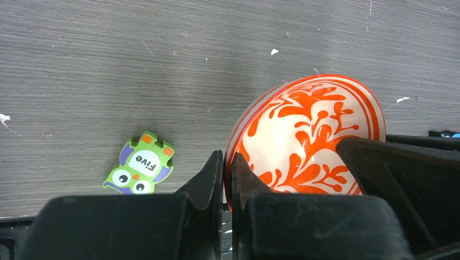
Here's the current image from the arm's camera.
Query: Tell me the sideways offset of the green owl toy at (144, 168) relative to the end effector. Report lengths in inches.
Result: Maybe 3 in left.
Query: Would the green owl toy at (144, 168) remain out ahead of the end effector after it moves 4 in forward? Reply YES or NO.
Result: NO
